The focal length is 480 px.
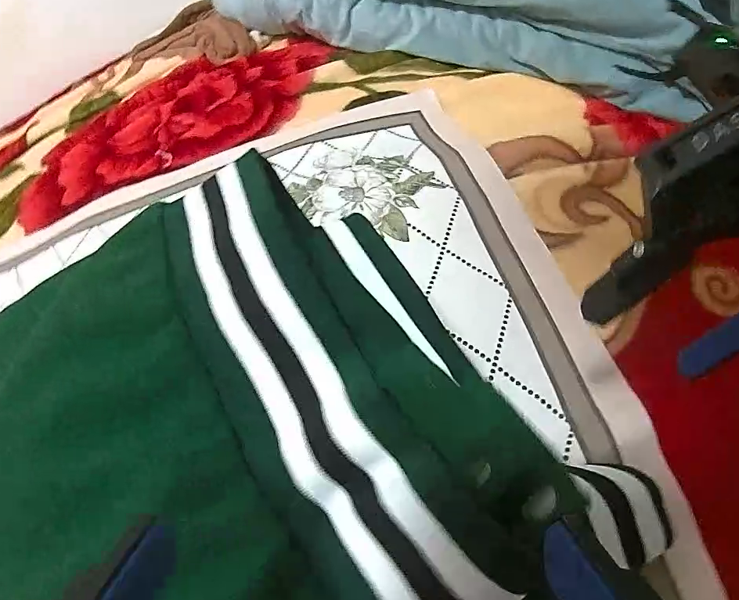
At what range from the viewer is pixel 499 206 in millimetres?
407

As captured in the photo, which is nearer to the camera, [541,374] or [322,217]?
[541,374]

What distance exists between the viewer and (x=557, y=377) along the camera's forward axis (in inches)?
11.56

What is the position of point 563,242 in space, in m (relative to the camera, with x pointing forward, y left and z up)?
(0.369, -0.158, 0.051)

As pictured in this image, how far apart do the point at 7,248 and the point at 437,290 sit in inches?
22.72

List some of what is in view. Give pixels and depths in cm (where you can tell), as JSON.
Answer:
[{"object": "dark green garment", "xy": [164, 414]}, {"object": "white patterned mat", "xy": [477, 257], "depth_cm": 37.1}]

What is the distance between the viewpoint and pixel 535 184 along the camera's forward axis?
16.53 inches

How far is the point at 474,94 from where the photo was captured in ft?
1.752

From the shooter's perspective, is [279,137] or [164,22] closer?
[279,137]

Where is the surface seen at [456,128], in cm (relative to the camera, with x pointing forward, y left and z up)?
(49.0, -9.3, 18.8)

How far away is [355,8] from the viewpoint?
23.97 inches

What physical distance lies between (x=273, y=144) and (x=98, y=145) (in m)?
0.339

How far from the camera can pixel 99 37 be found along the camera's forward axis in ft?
2.946

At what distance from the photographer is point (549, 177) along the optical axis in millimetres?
423

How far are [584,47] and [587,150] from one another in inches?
5.99

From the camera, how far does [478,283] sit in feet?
1.159

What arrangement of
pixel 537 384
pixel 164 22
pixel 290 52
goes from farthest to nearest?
1. pixel 164 22
2. pixel 290 52
3. pixel 537 384

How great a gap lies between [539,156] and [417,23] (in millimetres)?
281
